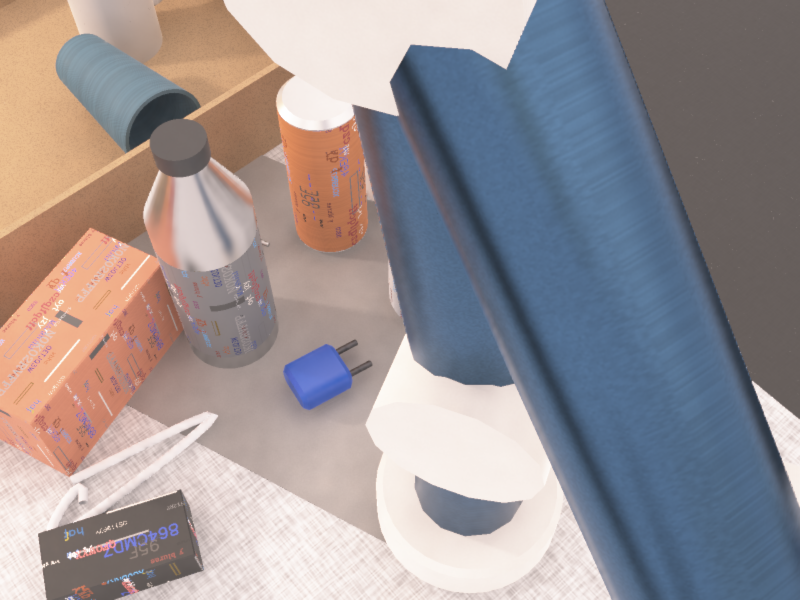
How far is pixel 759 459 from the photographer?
26.4cm

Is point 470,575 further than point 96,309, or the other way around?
point 96,309

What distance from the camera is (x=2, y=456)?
1.985ft

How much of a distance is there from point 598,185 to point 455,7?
0.056m

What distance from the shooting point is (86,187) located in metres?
0.633

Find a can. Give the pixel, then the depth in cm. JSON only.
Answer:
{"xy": [323, 167], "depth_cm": 61.0}

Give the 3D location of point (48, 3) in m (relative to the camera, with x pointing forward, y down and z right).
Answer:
(0.844, -0.264, -0.312)

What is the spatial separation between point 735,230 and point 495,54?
5.150 feet

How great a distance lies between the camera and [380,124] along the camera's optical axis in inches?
11.26

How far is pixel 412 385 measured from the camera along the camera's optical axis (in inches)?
15.79

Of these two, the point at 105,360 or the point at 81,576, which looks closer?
the point at 81,576

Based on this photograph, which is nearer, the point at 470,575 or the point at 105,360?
the point at 470,575

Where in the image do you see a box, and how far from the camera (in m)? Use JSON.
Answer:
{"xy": [82, 349], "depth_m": 0.559}

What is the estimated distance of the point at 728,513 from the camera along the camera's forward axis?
259 millimetres

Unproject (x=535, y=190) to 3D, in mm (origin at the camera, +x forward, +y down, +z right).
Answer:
(238, -27, 34)

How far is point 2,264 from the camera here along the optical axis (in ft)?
2.043

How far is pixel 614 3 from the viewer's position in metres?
2.029

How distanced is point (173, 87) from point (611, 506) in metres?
0.514

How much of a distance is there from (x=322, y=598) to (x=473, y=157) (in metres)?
0.382
